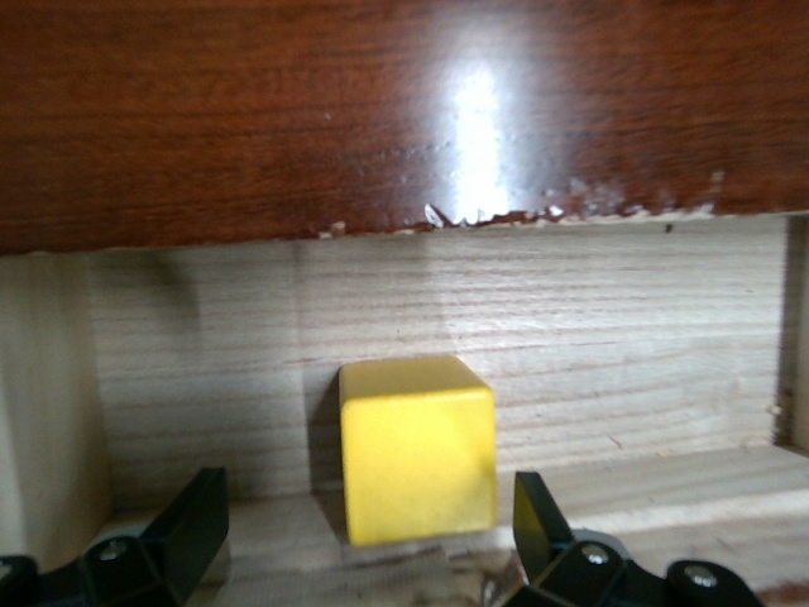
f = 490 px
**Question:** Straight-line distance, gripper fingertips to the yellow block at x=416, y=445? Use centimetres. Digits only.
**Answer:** 2.1

